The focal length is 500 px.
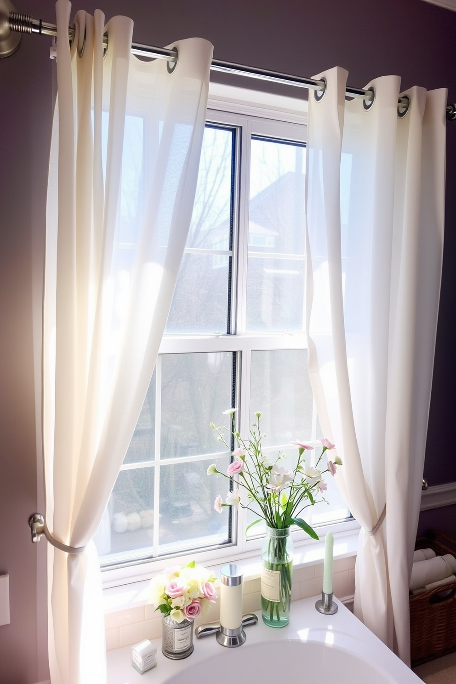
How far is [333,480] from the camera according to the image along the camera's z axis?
1.86m

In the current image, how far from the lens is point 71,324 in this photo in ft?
3.71

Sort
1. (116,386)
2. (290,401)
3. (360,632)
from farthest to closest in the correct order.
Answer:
1. (290,401)
2. (360,632)
3. (116,386)

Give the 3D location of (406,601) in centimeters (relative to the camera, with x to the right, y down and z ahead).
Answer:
(55, 81, 154)

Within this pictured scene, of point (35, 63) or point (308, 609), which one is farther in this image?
point (308, 609)

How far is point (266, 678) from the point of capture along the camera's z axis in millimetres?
1396

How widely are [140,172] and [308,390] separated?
967mm

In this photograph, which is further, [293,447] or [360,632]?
[293,447]

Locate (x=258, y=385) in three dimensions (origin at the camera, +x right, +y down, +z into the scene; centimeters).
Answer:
(11, 15, 171)

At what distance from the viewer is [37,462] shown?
1.27 metres

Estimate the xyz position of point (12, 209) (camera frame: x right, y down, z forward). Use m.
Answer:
(-0.52, -0.32, 1.21)

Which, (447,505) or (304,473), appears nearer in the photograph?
(304,473)

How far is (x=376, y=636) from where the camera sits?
1.48 meters

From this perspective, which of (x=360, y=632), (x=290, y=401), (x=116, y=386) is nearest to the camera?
(x=116, y=386)

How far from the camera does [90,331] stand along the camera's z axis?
119 centimetres

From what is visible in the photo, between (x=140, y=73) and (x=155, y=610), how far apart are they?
4.53ft

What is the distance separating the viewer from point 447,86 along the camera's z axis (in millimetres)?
1825

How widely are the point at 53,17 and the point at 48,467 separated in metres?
1.09

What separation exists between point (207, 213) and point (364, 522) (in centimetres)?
108

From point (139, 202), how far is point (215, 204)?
0.42m

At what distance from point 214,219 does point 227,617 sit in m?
1.18

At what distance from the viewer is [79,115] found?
114 cm

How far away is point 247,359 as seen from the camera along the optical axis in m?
1.65
